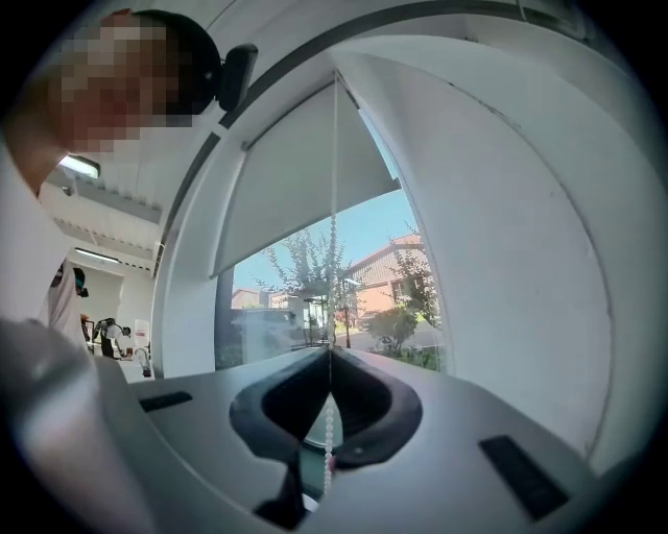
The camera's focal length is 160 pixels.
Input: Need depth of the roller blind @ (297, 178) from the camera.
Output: It's roughly 44 centimetres from the lens.
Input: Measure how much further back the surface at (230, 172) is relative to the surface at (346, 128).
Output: Approximately 41 centimetres.
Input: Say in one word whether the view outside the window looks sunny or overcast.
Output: Sunny
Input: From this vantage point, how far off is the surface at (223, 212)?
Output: The camera is 73 centimetres from the surface at (223, 212).
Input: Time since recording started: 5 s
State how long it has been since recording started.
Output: It has been 5 seconds since recording started.
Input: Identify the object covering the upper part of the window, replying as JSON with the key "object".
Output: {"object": "roller blind"}
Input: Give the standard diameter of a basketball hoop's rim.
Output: 18 inches (about 46 cm)
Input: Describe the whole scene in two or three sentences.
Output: A wide fisheye view shows a grey gripper with dark jaws in front of a window in a white-walled room, with a beaded cord running down the middle. A person with a blurred face and a dark cap leans in at the upper left, and more of the room is visible behind them. Outside the window are trees, bushes, buildings and a blue sky.
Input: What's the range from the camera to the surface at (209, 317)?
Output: Around 56 centimetres.
